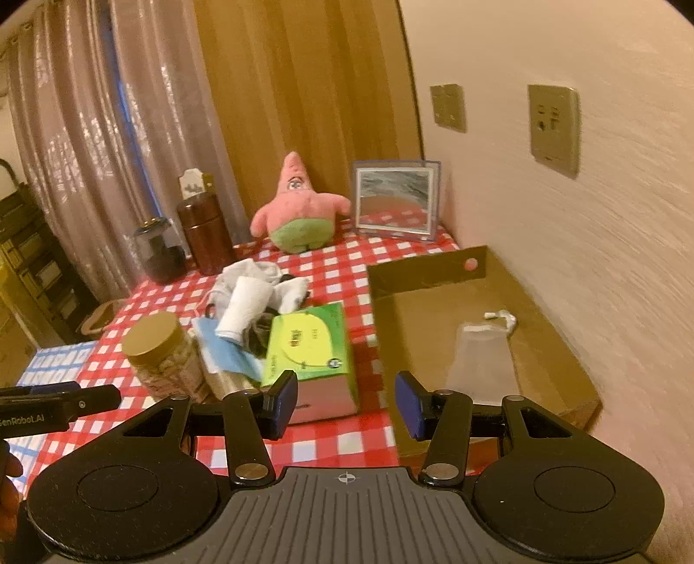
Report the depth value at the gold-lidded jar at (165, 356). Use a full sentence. The gold-lidded jar at (165, 356) is at a depth of 35.5 centimeters.
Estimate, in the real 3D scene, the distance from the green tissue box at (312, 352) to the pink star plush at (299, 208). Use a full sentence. Measured in 3D, the distance from the green tissue box at (312, 352) to the pink star plush at (299, 208) is 43.8 centimeters.
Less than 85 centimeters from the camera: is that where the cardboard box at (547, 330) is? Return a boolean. true
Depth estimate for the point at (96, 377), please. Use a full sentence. The point at (96, 377) has a depth from the camera of 50.9 centimeters.
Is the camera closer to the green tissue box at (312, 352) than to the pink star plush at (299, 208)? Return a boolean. true
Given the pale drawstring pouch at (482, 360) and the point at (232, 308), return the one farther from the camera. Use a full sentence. Measured from the camera, the farther of the pale drawstring pouch at (482, 360) and the point at (232, 308) is the point at (232, 308).
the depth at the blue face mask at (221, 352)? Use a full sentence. The distance between the lens and the blue face mask at (221, 352) is 40.1 centimeters.
